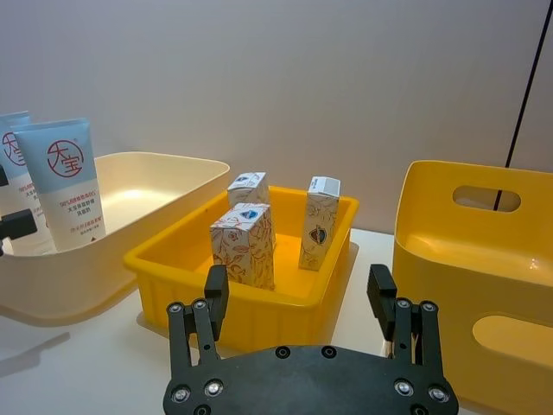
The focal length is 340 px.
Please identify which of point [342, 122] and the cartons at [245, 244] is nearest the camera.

The cartons at [245, 244].

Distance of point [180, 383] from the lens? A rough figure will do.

11 cm.

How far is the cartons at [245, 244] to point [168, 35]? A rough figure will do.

42 cm.

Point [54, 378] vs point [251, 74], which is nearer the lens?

Point [54, 378].

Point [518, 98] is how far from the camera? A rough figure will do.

40 cm.

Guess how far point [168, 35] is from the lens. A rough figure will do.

53 cm.

